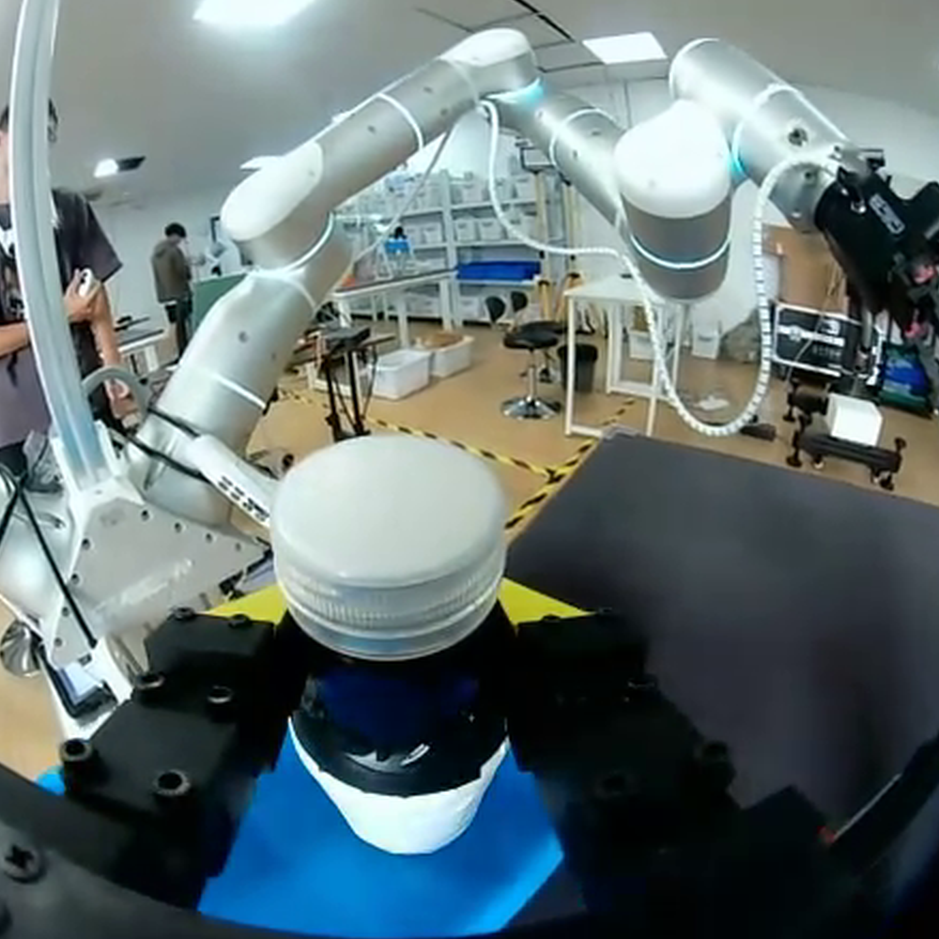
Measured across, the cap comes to 39 mm.
